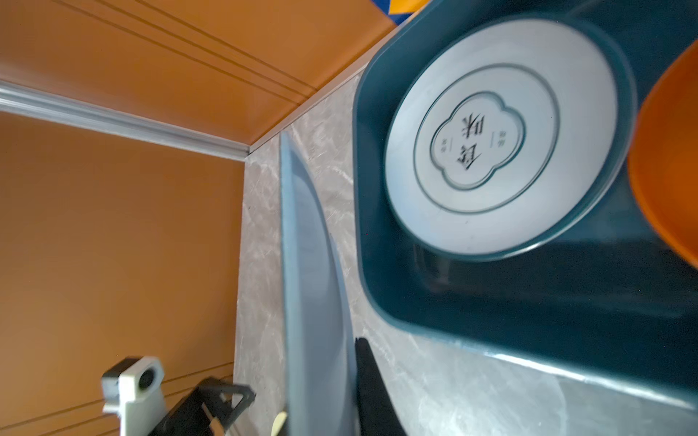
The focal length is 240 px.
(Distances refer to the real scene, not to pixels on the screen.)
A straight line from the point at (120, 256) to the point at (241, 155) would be 40.3cm long.
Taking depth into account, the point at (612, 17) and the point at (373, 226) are 22.4cm apart.
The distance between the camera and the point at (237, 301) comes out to 72.5cm.
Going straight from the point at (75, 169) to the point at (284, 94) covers 52.4cm.
